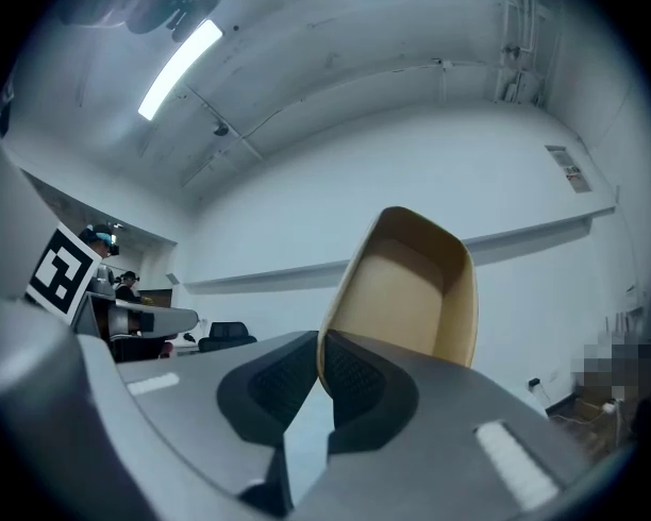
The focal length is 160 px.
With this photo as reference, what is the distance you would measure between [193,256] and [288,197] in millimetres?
1834

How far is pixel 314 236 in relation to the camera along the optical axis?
1.208 m

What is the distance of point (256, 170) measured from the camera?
1.833m

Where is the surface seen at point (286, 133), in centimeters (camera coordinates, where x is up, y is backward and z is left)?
(145.5, -152.1, 44.4)

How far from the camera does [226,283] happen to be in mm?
1714

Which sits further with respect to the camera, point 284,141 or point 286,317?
point 284,141

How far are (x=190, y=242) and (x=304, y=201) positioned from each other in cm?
221.0

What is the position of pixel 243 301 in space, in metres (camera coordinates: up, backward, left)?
(-0.428, -1.535, 0.852)

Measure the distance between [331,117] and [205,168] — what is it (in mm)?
1840

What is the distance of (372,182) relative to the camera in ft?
3.682

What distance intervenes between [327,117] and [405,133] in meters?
0.845

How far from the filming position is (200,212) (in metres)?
2.306

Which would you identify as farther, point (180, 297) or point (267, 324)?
point (180, 297)

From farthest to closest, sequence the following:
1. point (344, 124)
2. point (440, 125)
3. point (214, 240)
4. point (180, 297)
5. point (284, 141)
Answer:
1. point (180, 297)
2. point (214, 240)
3. point (284, 141)
4. point (344, 124)
5. point (440, 125)

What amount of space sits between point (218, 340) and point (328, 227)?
129.0 centimetres

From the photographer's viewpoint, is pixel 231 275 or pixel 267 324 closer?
pixel 267 324

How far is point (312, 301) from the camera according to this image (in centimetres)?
124.5

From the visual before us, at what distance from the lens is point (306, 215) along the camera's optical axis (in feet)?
4.229

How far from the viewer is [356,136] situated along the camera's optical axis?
1.313 m

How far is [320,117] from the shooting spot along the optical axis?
1366 millimetres

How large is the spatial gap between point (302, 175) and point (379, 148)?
75.1cm

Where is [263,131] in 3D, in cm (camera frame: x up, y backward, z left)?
(146.8, -145.7, 70.8)

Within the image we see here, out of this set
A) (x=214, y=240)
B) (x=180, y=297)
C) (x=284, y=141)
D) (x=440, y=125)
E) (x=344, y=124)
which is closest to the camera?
(x=440, y=125)
